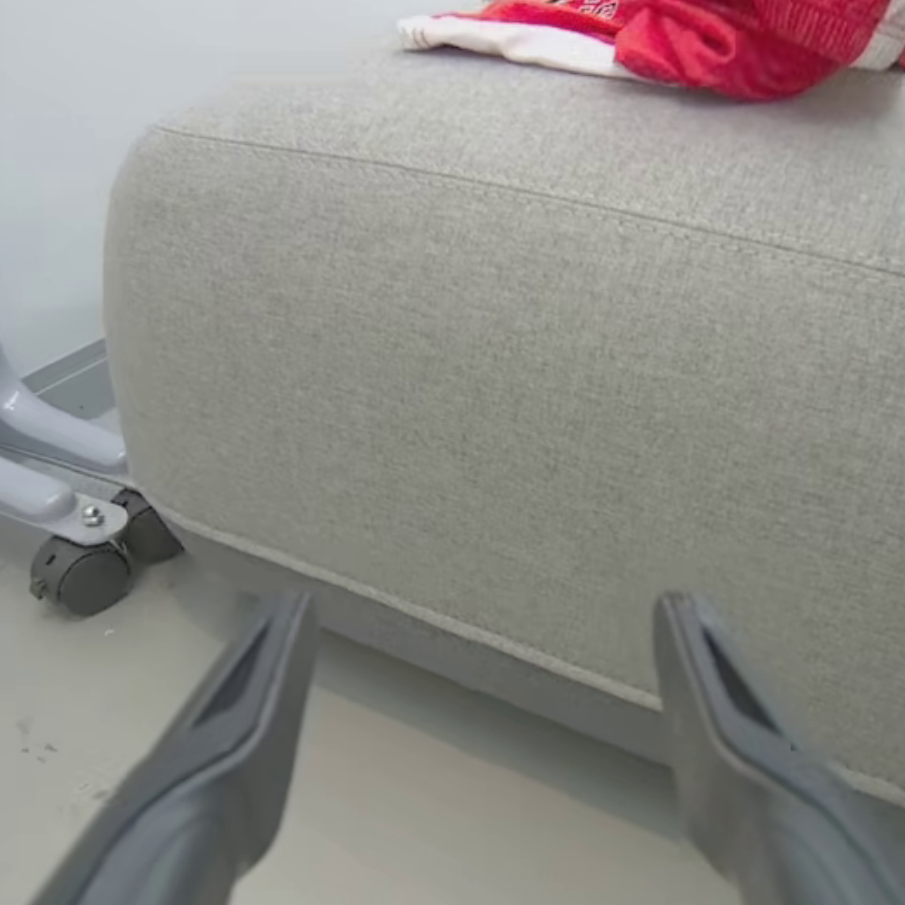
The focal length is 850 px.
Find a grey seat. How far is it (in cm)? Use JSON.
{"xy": [831, 359], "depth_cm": 30.0}
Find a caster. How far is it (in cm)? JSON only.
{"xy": [78, 575], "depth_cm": 57.4}
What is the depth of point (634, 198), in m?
0.325
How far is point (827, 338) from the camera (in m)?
0.300
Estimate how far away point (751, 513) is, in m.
0.331
